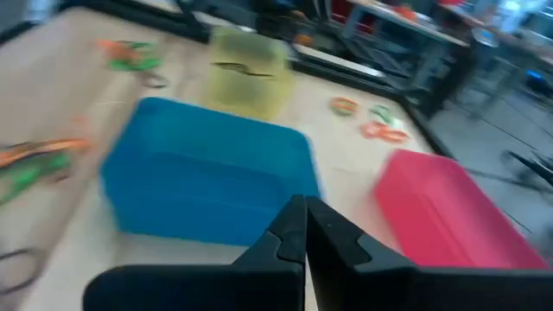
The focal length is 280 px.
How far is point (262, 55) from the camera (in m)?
0.543
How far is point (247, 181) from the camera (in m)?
0.338
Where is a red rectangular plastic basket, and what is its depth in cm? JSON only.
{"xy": [441, 231], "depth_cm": 28.7}
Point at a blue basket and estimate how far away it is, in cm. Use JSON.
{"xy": [206, 168], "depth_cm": 33.1}
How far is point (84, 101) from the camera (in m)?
0.343
